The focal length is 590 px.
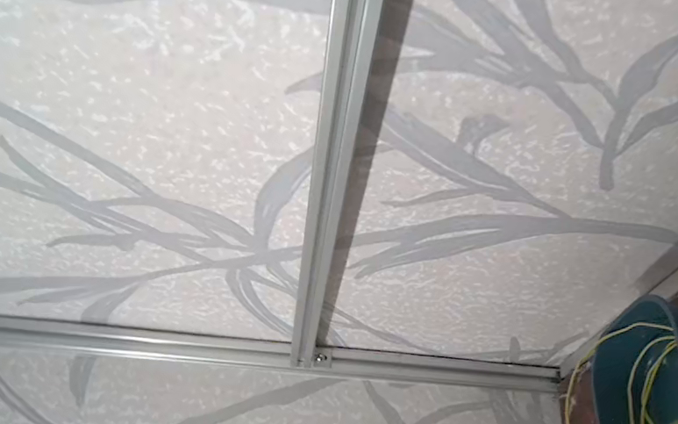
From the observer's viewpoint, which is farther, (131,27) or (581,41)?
(131,27)

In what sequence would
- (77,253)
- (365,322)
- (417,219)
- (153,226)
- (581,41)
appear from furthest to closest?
(365,322) → (77,253) → (153,226) → (417,219) → (581,41)

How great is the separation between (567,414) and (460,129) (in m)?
0.525

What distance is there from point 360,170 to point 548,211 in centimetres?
19.2

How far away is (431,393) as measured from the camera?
90.1 centimetres

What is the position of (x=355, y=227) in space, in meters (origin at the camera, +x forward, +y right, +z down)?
(0.624, 0.021, 0.016)

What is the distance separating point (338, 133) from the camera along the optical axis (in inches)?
17.44

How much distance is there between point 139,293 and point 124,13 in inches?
17.46

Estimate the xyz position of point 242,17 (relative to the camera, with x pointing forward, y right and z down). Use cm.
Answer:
(41.5, -6.3, -12.4)

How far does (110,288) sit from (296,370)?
28.2cm

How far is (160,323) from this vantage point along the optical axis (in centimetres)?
86.4

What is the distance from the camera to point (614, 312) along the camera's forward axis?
0.736 metres

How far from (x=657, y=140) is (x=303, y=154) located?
30.2 cm

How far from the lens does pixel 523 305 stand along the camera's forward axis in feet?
2.429

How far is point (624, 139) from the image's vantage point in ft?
1.549

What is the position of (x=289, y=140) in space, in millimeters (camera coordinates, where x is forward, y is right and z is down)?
(516, -39, -57)

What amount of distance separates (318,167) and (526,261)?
30.4 centimetres

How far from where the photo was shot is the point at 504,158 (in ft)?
1.670

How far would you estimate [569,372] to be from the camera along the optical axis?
0.849 meters

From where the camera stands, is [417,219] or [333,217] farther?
[417,219]

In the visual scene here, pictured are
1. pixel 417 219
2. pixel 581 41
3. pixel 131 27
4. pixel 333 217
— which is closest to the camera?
pixel 581 41

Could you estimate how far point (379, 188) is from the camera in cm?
56.2

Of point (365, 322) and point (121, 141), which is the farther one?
point (365, 322)
